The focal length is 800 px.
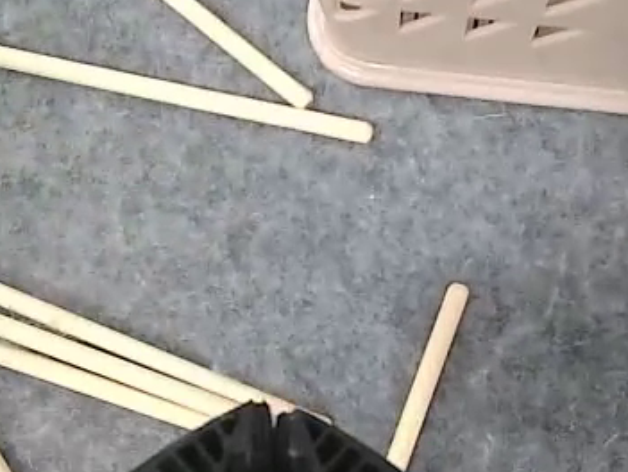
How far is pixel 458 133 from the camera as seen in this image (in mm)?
220

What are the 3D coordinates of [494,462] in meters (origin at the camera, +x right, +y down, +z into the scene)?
(0.046, 0.057, 0.200)

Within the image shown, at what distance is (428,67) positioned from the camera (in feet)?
0.704

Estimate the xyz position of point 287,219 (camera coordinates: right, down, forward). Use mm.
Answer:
(-7, -5, 219)

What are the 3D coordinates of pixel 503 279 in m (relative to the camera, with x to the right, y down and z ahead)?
(0.050, 0.011, 0.210)

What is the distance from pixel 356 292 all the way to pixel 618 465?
7.9cm

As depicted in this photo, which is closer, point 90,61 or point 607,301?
point 607,301

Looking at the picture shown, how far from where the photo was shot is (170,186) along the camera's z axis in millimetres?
224

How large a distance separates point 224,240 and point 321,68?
0.055 metres

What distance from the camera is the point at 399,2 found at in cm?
18.5

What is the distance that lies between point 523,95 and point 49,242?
0.438 feet

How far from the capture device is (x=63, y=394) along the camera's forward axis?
0.701ft

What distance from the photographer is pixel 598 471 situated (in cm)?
19.7

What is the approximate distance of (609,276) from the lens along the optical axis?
0.681 ft

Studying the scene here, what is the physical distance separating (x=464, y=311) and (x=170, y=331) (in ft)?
0.256

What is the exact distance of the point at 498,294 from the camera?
8.24 inches

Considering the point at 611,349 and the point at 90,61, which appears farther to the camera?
the point at 90,61

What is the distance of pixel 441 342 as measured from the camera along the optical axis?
206 millimetres

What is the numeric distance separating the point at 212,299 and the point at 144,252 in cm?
2.3

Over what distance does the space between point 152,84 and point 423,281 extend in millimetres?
92
